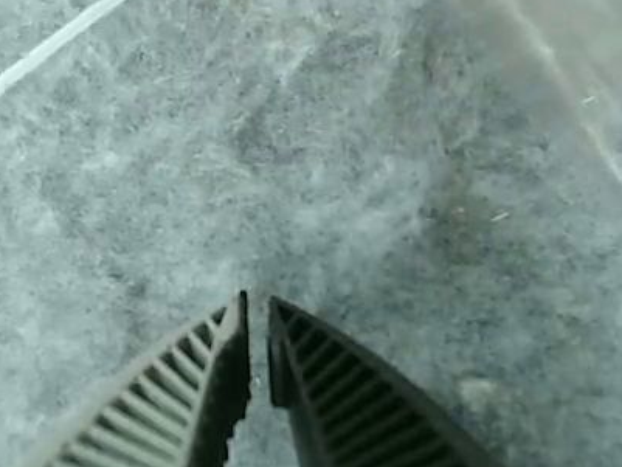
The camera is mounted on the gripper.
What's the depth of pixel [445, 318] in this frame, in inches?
~5.5 in

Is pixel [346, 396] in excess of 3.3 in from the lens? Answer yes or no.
yes

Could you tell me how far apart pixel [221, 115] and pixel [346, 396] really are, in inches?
~2.9 in

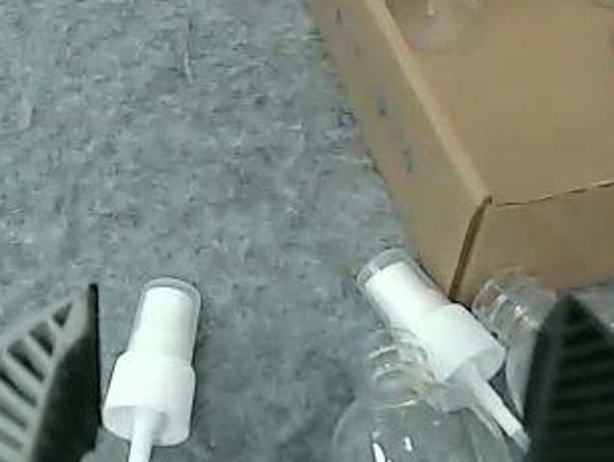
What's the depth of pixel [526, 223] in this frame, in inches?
~9.0 in

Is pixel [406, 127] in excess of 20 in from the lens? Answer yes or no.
no

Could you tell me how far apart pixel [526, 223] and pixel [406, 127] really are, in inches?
~1.6 in

